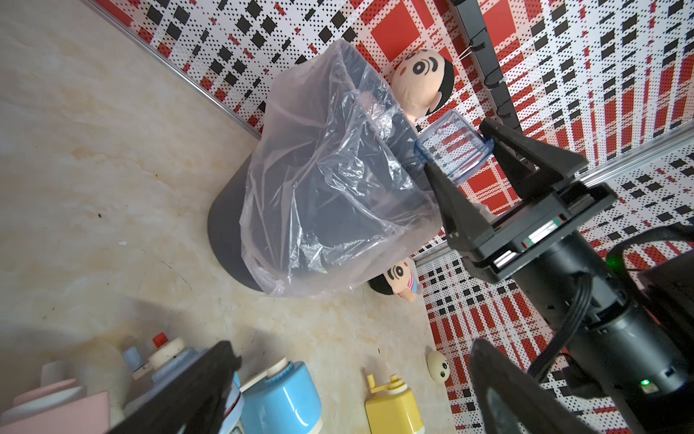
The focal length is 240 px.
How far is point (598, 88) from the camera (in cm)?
55.4
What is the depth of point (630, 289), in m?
0.16
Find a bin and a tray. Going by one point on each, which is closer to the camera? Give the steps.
Bin: at (319, 180), depth ≈ 19.7 cm
Tray: at (452, 146), depth ≈ 22.2 cm
Depths: 19.7 < 22.2
Closer: bin
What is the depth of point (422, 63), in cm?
42.7
